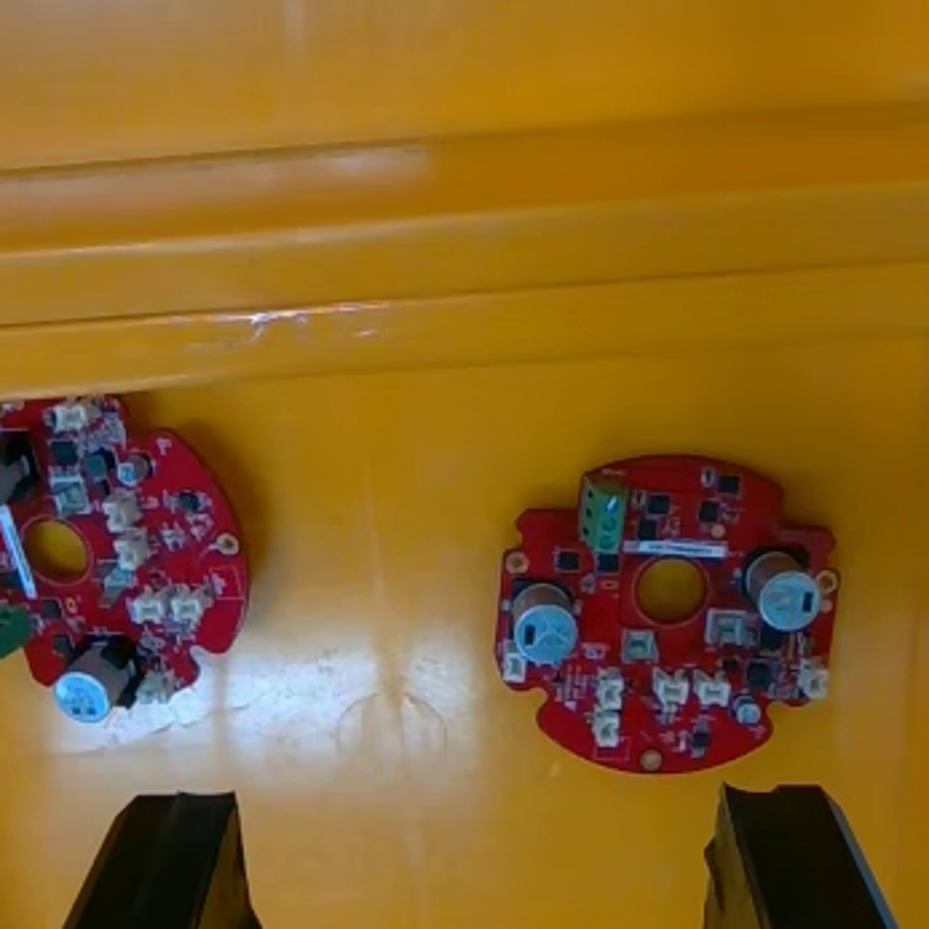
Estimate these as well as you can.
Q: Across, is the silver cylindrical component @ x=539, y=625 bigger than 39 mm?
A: No
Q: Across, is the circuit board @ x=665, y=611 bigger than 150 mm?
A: No
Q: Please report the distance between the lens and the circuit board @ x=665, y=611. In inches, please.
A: 11.2 in
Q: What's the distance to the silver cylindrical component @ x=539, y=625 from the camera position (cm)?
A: 26.4 cm
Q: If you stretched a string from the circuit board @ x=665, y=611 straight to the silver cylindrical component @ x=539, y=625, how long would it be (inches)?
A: 1.6 in
